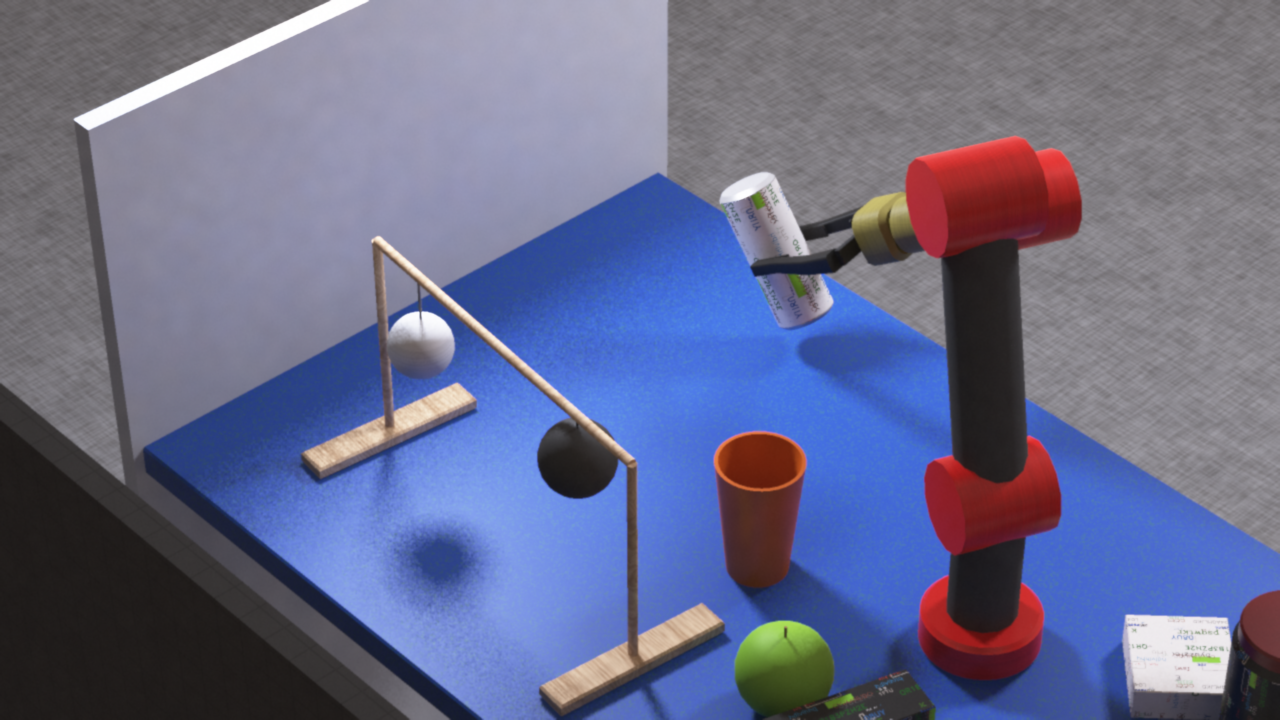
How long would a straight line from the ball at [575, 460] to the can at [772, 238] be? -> A string stretched from the ball at [575, 460] to the can at [772, 238] would measure 0.42 m.
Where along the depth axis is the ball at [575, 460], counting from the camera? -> In this image, the depth of the ball at [575, 460] is roughly 2.33 m.
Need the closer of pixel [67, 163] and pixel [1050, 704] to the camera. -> Of the two, pixel [67, 163] and pixel [1050, 704], the one nearest the camera is pixel [1050, 704].
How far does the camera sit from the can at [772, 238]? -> From the look of it, the can at [772, 238] is 2.66 m from the camera.
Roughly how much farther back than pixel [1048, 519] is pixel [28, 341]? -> Taking pixel [1048, 519] as the reference, pixel [28, 341] is farther away by 1.62 m.
